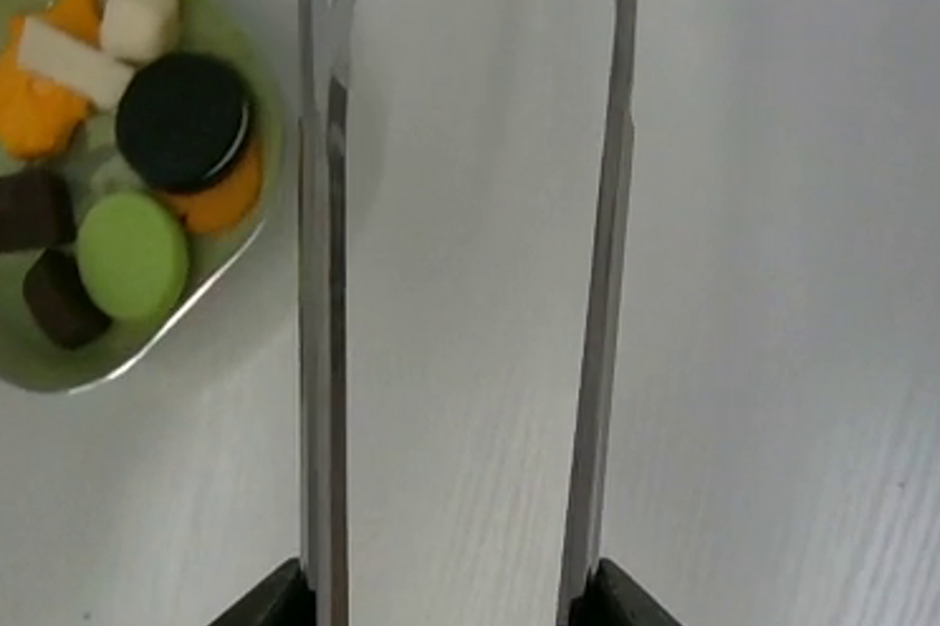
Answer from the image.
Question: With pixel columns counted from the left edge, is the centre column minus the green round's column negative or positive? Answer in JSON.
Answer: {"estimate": "positive"}

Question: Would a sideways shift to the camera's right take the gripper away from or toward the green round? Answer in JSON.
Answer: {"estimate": "away from"}

